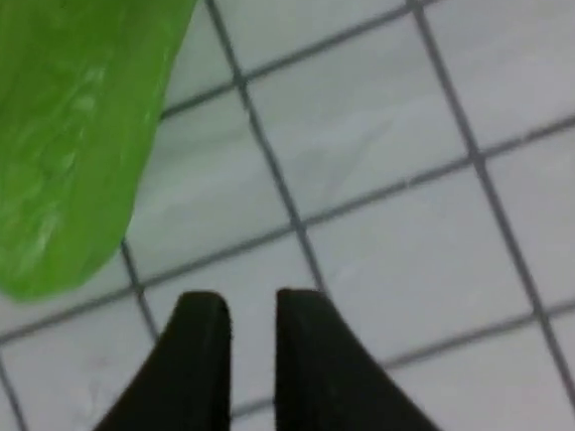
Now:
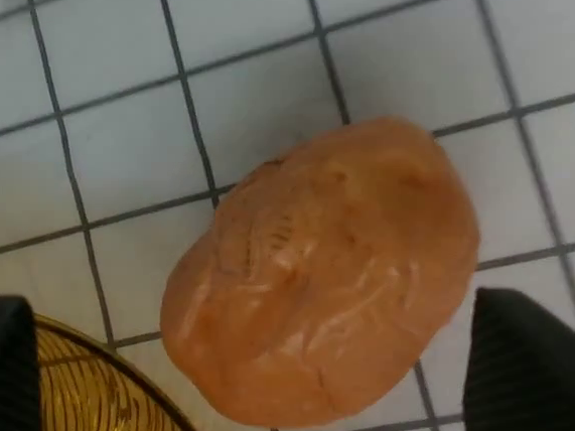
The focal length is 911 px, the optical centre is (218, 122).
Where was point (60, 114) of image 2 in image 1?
out of view
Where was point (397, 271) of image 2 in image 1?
out of view
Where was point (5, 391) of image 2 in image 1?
on the gripper
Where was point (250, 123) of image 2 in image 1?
out of view
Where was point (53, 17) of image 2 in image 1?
out of view
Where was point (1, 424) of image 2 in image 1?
on the gripper
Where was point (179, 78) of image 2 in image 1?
out of view
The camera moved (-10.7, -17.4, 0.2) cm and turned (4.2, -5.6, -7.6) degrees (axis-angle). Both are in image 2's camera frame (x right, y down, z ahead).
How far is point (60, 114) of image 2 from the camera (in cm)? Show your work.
In image 1: out of view, so can't triangulate
Depth ≈ 30.1 cm
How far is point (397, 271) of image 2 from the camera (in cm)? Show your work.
In image 1: out of view, so can't triangulate
Depth ≈ 20.3 cm
